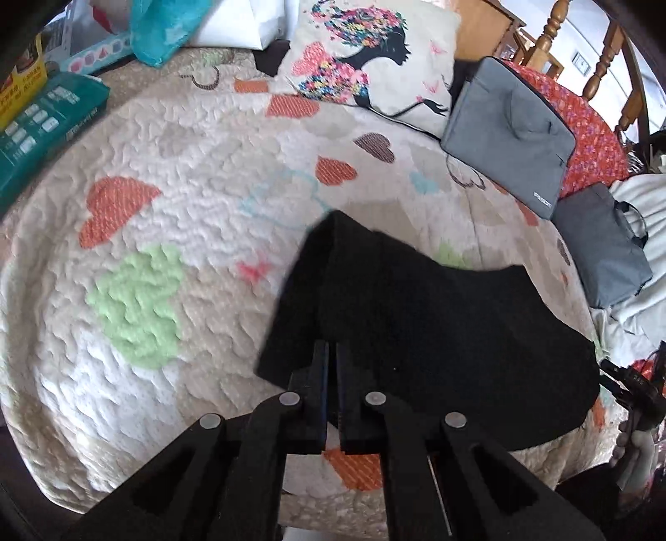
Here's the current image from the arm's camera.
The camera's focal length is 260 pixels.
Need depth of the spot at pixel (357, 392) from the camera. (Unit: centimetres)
About 8.2 cm.

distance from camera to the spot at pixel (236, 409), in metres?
About 0.142 m.

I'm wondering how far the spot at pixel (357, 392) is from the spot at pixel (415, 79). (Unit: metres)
About 0.524 m.

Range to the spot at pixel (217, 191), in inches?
About 9.0 in.

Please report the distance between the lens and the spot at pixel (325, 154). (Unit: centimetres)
About 31.9 cm.

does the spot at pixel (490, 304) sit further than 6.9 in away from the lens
Yes.

